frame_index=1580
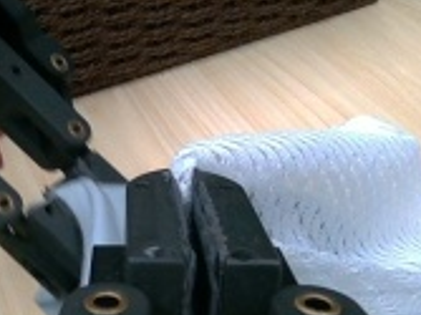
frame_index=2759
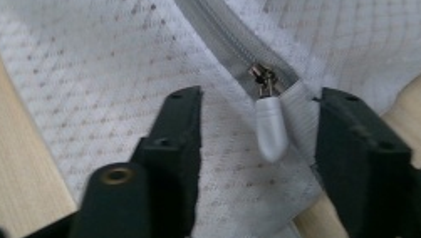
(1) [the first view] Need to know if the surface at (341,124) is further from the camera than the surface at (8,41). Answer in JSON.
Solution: {"estimate": true}
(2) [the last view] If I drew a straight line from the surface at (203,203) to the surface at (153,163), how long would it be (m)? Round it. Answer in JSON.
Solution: {"estimate_m": 0.06}
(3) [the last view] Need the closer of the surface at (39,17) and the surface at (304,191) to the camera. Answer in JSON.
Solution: {"estimate": "surface at (304,191)"}
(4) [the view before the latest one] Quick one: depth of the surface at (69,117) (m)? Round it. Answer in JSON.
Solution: {"estimate_m": 0.16}
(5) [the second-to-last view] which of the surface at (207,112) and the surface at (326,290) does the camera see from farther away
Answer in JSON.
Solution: {"estimate": "surface at (207,112)"}
